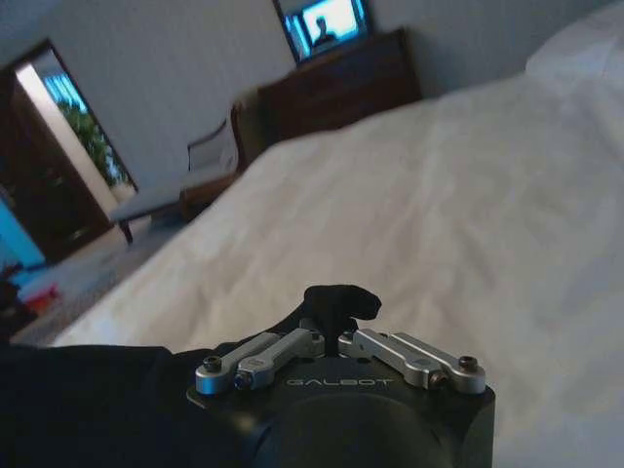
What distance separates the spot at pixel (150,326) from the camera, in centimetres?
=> 55.3 cm.
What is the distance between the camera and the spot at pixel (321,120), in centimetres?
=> 294.8 cm.
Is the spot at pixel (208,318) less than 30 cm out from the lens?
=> No.
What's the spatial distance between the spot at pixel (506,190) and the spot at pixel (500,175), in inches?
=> 2.0 in.
